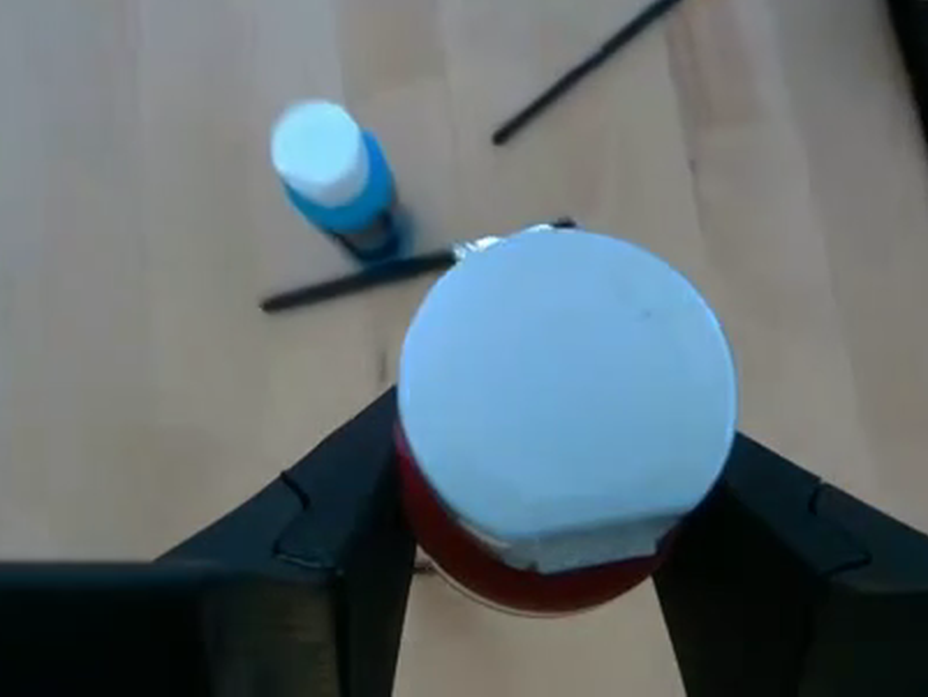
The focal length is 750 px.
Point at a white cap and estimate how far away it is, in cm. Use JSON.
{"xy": [320, 156], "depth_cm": 21.9}
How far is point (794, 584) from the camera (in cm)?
6.2
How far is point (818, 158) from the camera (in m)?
0.306
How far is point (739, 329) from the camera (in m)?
0.297
